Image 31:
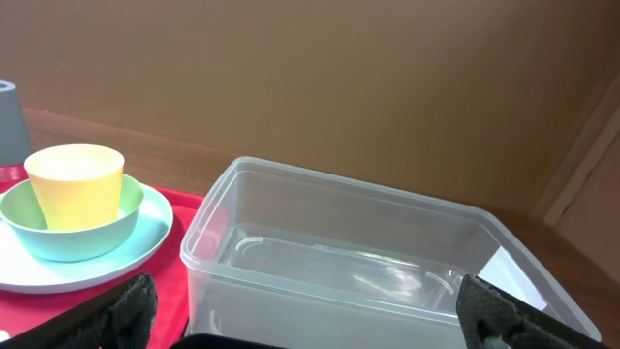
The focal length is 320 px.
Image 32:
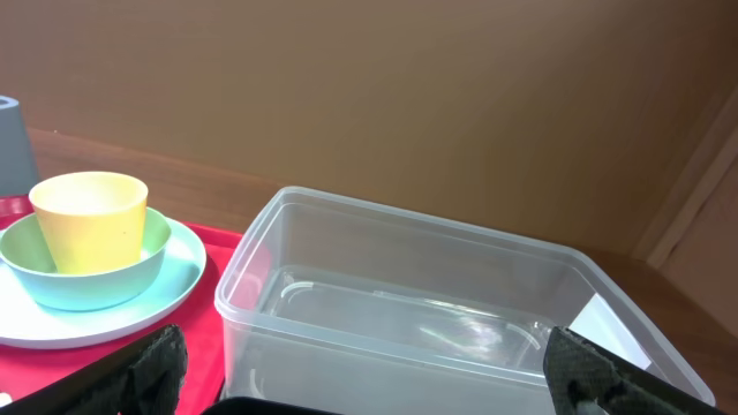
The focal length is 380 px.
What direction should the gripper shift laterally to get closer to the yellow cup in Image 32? Left.
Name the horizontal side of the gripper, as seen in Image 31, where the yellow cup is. Left.
